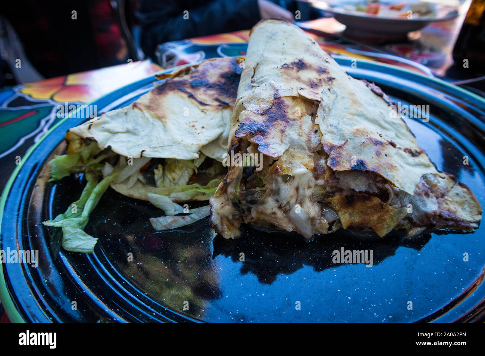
Operator: Q: distance between the lettuce leaf at column 82, row 215 and the surface at column 272, row 232? Give it in centimeters. Answer in JSON.
Robot: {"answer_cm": 10.8}
Operator: What's the depth of the lettuce leaf at column 82, row 215 in this frame? Give it in centimeters. Answer in JSON.
Robot: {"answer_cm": 23.7}
Operator: How much distance separates the camera from the grilled tortilla at column 326, row 151? Give it in centimeters. Answer in JSON.
Robot: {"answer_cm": 22.2}
Operator: Looking at this photo, what's the depth of the surface at column 70, row 241? Give it in centimeters. Answer in JSON.
Robot: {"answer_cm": 21.8}
